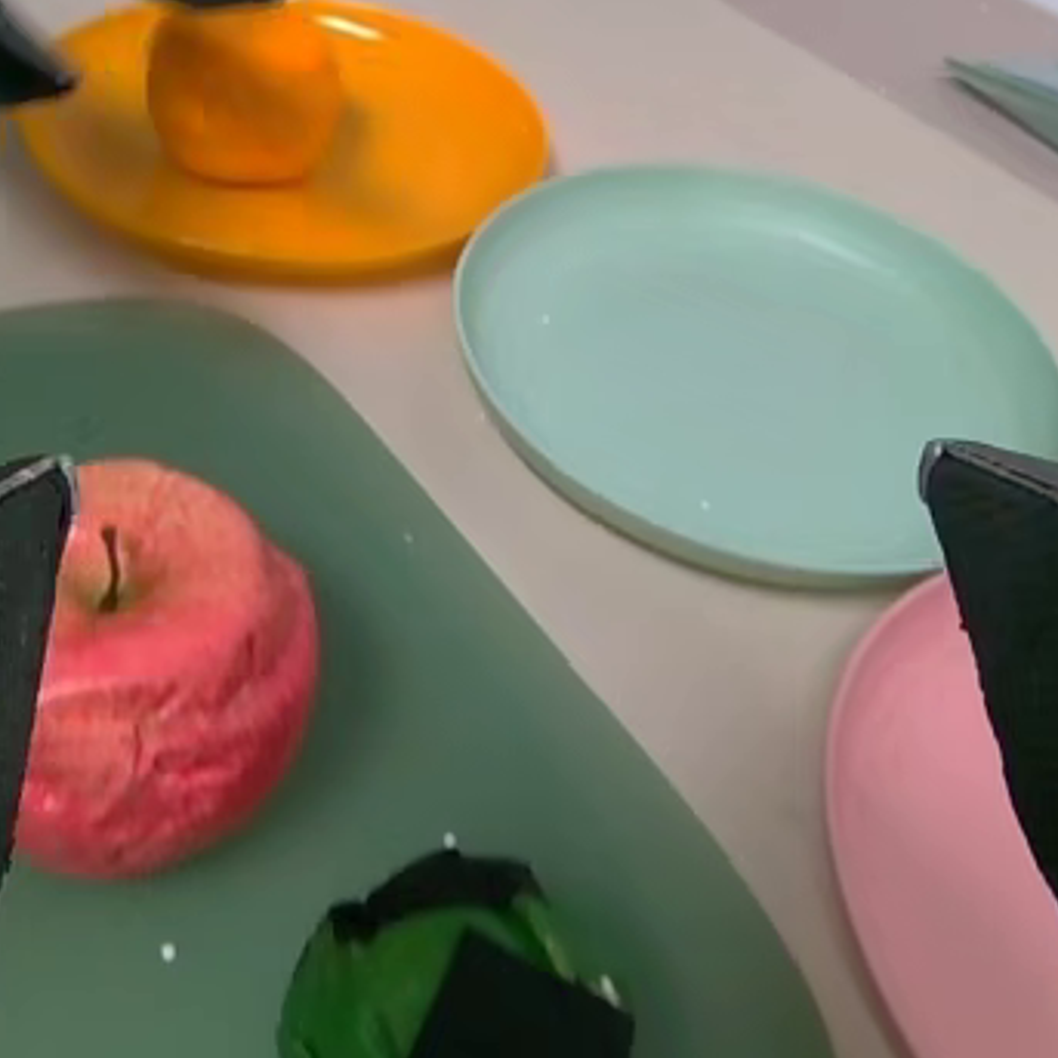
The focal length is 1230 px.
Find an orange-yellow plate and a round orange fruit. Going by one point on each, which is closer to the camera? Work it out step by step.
Orange-yellow plate: at (436, 140), depth ≈ 48.5 cm
Round orange fruit: at (248, 90), depth ≈ 42.1 cm
Compare the depths: 42.1 < 48.5
Closer to the camera: round orange fruit
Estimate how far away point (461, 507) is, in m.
0.347
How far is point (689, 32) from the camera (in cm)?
60.9
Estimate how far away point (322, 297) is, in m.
0.412
